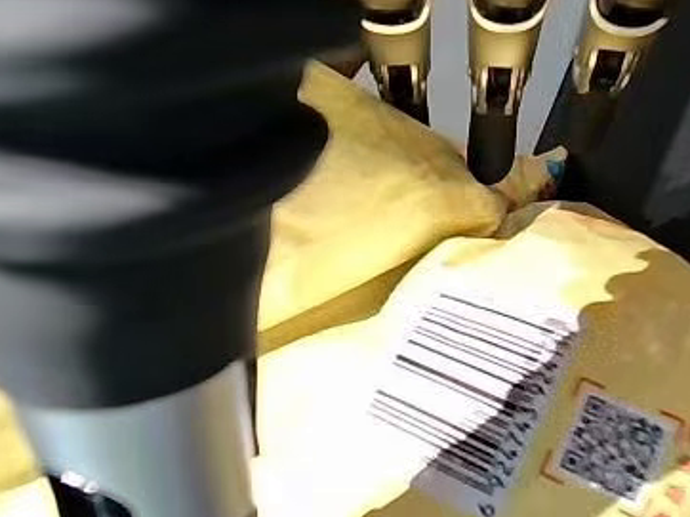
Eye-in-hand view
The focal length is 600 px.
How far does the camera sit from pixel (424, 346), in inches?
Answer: 5.3 inches.
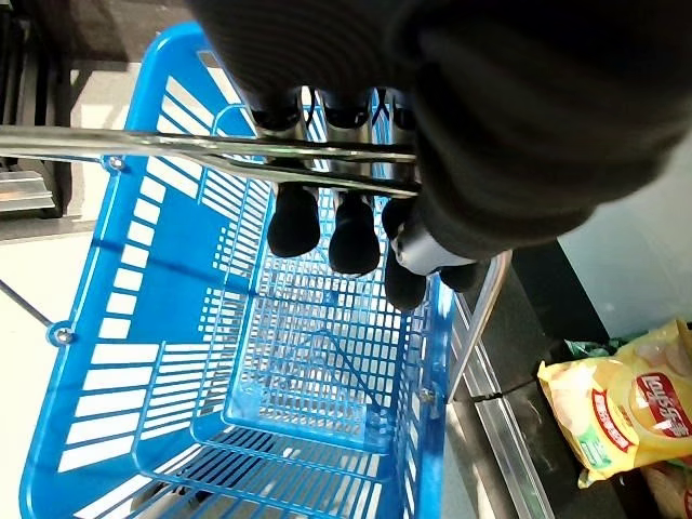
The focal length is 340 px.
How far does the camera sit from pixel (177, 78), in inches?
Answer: 10.8 inches.
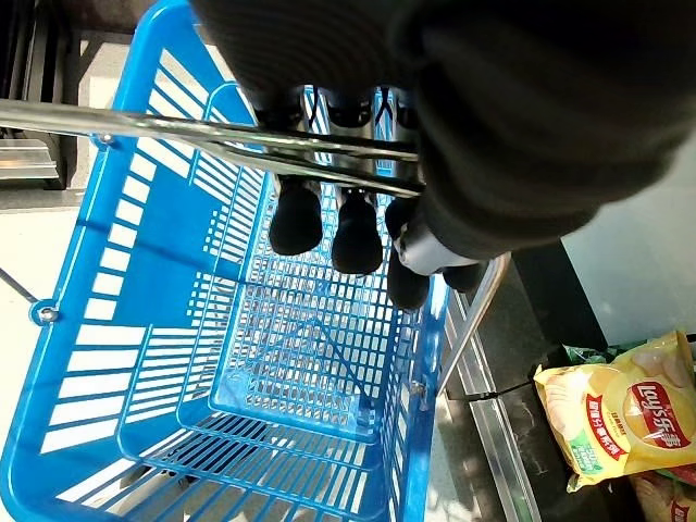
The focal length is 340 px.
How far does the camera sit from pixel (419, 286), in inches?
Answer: 5.1 inches.
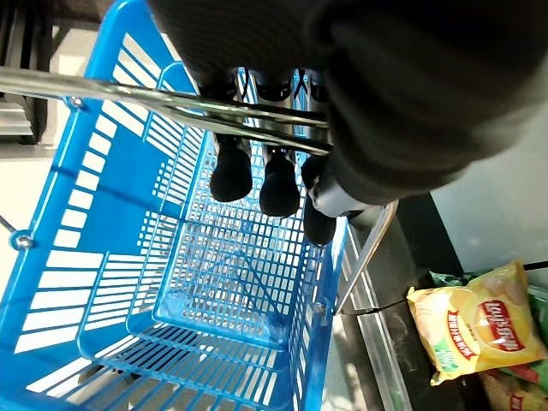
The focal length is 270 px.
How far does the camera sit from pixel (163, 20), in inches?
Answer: 2.6 inches.
